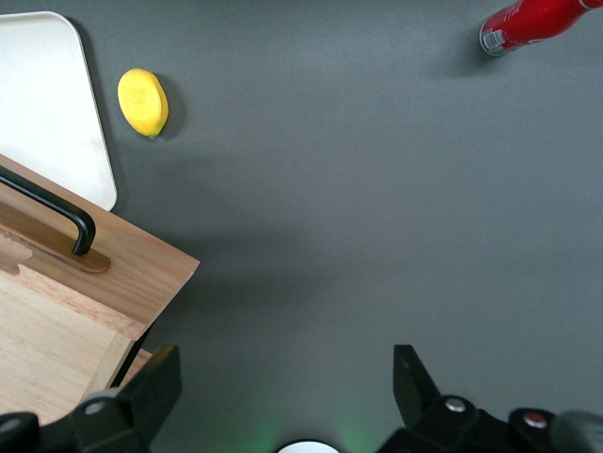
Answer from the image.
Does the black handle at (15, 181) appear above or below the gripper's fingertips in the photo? Above.
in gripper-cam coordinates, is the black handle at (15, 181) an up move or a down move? Up.
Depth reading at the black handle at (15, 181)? 243 mm.
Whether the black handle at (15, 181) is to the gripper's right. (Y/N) N.
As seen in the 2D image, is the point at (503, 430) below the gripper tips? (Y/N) Y.
